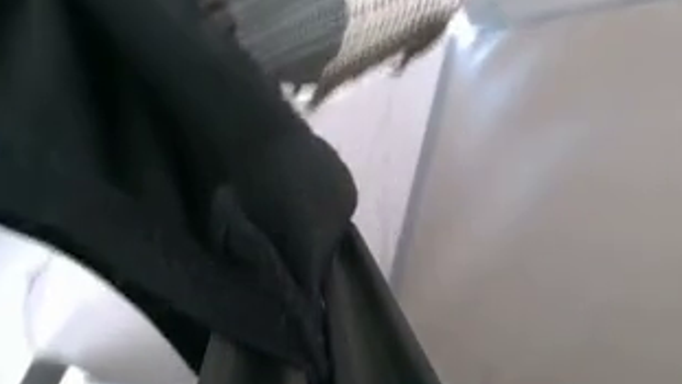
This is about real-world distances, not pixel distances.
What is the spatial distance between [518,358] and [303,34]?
2.010 feet

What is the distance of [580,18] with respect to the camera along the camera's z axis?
1.464 metres

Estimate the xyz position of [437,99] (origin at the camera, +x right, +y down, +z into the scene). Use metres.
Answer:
(0.192, -0.187, 1.523)

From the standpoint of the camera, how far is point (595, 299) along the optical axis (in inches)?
44.27

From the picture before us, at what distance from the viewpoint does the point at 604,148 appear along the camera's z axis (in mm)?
1275

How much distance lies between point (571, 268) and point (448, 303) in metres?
0.204

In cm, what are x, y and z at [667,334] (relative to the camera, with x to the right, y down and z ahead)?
(44.9, 20.1, 104.3)

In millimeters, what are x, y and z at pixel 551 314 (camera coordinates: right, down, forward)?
(322, 193, 1146)

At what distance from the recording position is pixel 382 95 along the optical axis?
1.396m

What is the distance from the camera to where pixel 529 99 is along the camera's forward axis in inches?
55.62

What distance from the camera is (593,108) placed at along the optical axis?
4.374ft

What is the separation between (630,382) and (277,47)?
669mm

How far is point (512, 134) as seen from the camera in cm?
138.9

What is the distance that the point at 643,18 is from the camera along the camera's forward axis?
1388mm

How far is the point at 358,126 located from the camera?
132.0 cm
